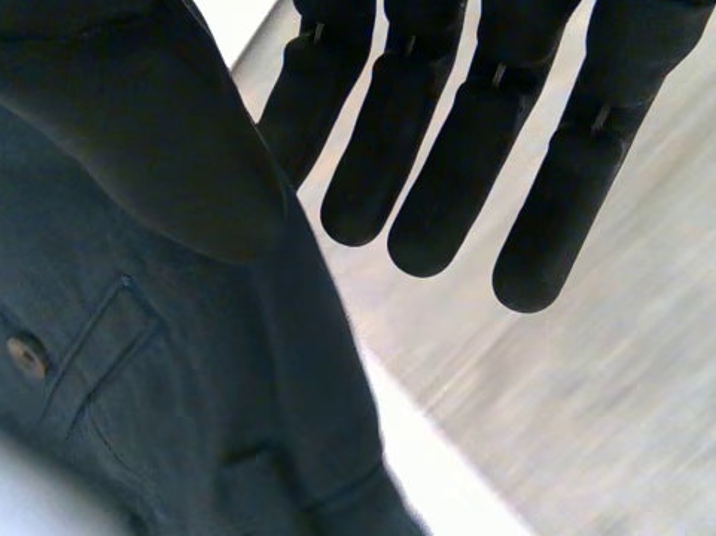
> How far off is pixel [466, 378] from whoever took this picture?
Around 639mm.
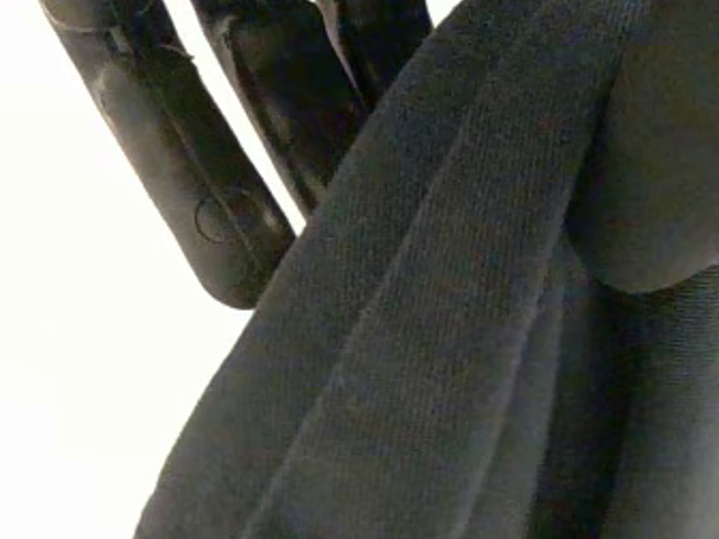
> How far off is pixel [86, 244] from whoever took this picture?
Around 645mm.
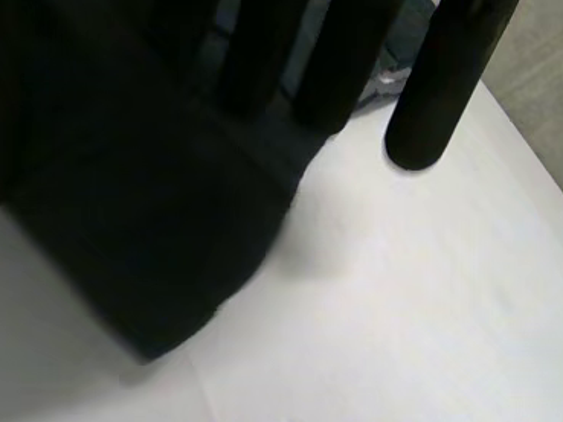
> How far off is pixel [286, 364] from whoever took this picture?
Around 146mm.
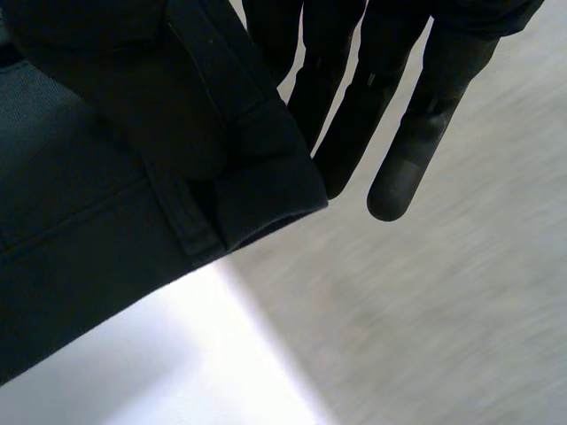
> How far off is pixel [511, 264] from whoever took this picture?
Around 497mm.
